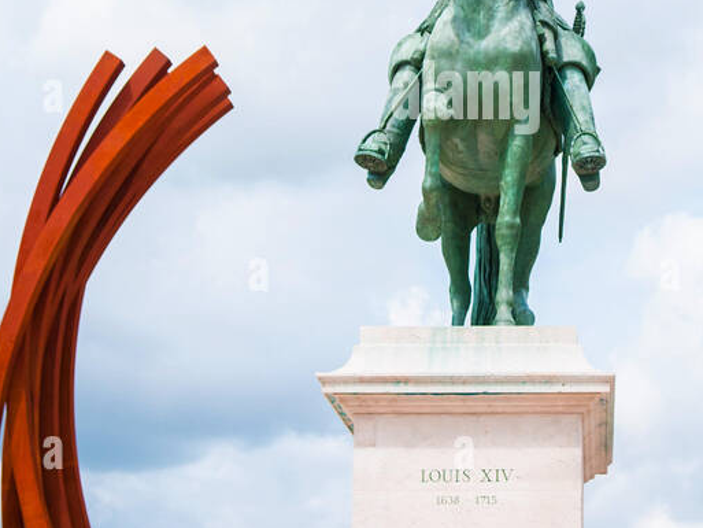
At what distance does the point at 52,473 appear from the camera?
49.8 ft

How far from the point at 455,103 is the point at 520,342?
2146mm

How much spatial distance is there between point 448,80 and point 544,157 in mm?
1155

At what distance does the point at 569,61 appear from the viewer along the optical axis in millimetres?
15481

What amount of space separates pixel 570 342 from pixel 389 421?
1538mm

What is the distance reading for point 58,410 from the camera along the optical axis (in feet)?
50.8

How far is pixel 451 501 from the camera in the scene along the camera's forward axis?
14.4 m

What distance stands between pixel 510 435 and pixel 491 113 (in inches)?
108

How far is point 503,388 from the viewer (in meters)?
14.3

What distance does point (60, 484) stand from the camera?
15.2 meters

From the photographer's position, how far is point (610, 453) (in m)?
15.9

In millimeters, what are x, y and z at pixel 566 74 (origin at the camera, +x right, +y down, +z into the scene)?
(1804, -1586, 15551)

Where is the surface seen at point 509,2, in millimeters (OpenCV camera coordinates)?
(1307, -2174, 15392)

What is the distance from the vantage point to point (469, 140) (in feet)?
51.2

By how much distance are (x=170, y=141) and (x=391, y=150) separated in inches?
75.5

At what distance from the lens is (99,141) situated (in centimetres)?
1580

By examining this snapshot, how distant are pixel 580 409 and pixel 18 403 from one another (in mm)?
4381

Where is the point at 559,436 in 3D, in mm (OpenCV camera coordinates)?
(1606, 1330, 14413)
